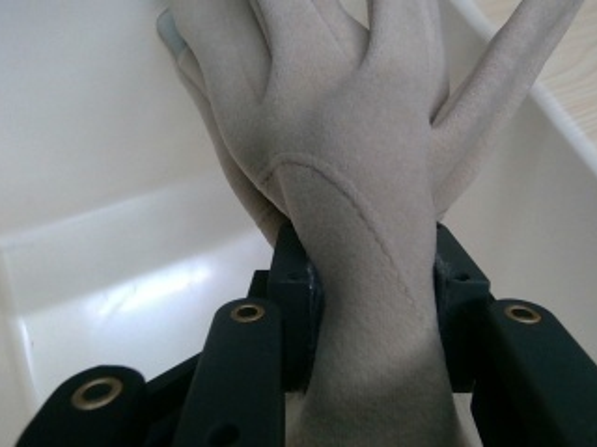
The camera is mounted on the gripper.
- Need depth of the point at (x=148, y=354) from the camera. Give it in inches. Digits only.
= 8.7
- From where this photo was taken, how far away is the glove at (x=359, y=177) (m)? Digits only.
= 0.084
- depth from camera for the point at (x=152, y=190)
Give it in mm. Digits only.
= 258
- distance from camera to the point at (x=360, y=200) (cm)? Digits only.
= 8.2
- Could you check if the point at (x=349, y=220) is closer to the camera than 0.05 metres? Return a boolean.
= False
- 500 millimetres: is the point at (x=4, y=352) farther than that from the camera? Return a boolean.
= False
